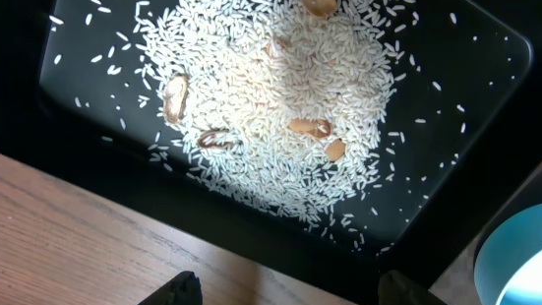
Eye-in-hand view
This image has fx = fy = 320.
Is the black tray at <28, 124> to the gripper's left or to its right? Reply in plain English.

With respect to the fingers, the black tray at <28, 124> is located on the left.

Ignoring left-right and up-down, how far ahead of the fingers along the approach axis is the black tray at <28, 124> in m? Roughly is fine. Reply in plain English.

The remaining forward travel before the fingers are even with the black tray at <28, 124> is 0.10 m.

